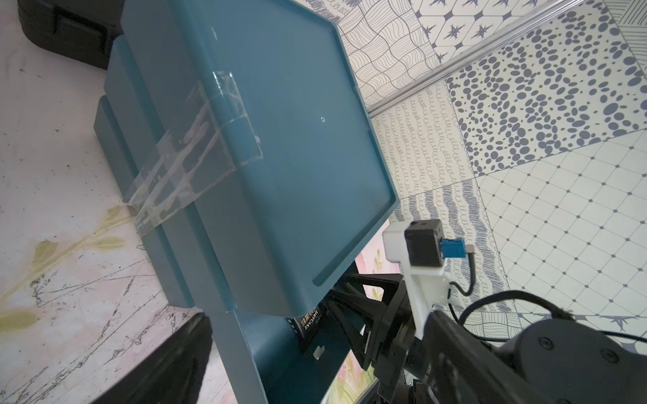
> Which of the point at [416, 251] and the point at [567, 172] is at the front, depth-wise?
The point at [416, 251]
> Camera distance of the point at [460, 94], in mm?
713 mm
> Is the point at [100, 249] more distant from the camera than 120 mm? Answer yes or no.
Yes
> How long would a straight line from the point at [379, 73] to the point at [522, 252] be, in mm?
618 mm
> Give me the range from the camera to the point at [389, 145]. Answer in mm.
862 mm
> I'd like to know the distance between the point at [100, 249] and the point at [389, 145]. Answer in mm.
832 mm
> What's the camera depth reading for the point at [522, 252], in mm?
597 mm
